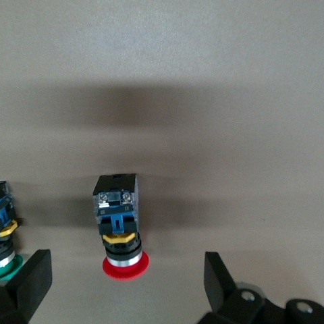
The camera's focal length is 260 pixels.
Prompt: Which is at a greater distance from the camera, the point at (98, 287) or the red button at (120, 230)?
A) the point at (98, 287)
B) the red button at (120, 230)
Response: A) the point at (98, 287)

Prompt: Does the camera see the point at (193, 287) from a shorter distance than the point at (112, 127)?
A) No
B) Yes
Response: A) No

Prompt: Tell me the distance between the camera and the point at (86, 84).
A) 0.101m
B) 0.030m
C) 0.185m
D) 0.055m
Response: C) 0.185m

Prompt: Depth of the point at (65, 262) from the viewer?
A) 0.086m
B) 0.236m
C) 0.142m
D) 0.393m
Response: B) 0.236m

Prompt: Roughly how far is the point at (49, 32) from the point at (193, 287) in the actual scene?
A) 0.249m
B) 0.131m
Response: A) 0.249m

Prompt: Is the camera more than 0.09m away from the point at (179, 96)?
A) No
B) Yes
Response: B) Yes

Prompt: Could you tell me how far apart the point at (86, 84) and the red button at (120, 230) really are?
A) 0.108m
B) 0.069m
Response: A) 0.108m

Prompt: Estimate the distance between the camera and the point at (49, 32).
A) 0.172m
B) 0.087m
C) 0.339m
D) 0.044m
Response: A) 0.172m

